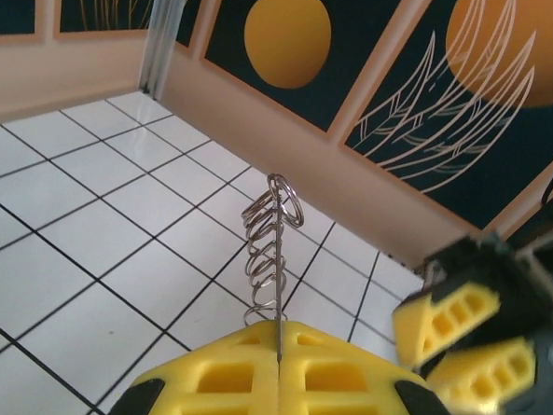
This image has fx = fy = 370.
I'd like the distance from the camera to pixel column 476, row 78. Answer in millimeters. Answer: 595
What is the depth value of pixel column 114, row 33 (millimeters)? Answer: 688
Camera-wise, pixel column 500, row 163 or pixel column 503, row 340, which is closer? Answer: pixel column 503, row 340
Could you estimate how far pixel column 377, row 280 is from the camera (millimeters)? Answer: 638
